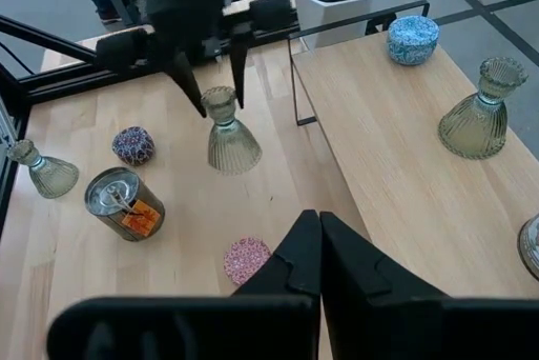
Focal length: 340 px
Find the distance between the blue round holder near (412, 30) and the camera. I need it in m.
Approx. 0.421 m
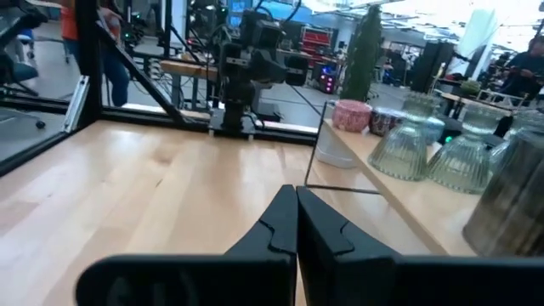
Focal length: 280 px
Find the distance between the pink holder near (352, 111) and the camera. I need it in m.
Approx. 0.439 m
